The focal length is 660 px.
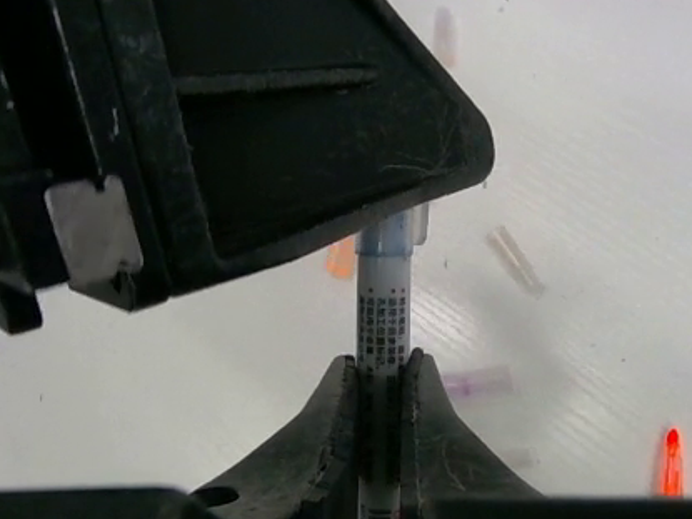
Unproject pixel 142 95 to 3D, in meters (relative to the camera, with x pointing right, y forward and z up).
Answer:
(-0.023, 0.080, 0.019)

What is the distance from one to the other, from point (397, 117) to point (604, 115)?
0.217m

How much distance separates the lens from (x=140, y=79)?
8.0 centimetres

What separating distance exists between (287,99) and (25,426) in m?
0.335

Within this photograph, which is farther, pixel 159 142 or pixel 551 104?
pixel 551 104

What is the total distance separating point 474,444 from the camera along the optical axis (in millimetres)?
91

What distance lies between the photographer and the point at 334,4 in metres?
0.112

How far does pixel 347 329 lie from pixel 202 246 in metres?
0.235

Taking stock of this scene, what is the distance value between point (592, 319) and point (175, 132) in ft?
0.762

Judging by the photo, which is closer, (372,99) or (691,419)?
(372,99)

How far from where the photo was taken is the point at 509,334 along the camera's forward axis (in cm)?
28.5

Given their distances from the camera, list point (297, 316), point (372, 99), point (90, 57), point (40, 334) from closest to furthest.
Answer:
point (90, 57) → point (372, 99) → point (297, 316) → point (40, 334)

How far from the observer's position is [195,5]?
0.097 m

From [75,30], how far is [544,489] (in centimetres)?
24.5

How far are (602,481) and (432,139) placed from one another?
0.618 ft

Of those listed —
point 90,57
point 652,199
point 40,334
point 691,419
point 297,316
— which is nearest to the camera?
point 90,57

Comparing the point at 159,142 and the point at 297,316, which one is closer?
the point at 159,142

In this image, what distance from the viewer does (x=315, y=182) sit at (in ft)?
0.363

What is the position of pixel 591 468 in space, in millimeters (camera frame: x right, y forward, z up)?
(99, 254, -84)

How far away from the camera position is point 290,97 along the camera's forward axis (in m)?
0.107

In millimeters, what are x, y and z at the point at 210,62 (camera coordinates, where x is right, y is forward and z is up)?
(-19, 99, 28)

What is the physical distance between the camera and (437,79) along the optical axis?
0.410 feet

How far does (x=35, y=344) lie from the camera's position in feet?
1.280
